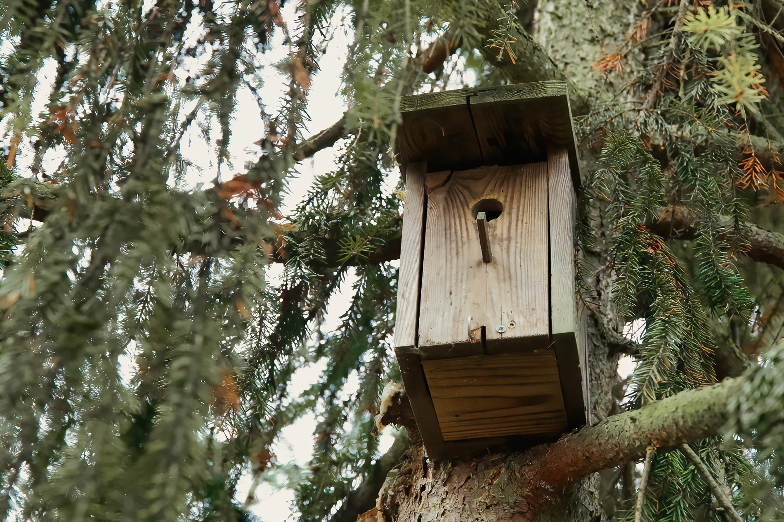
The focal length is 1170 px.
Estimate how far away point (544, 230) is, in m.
1.182
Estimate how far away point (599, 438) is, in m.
1.099
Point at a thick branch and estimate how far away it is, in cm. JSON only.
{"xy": [632, 435], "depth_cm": 106.0}
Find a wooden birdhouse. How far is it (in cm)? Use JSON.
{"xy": [488, 269], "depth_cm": 116.2}
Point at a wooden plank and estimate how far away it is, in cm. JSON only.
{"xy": [561, 243], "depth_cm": 116.5}
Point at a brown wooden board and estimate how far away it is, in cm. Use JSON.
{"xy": [476, 279], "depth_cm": 115.7}
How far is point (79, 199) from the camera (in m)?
0.785
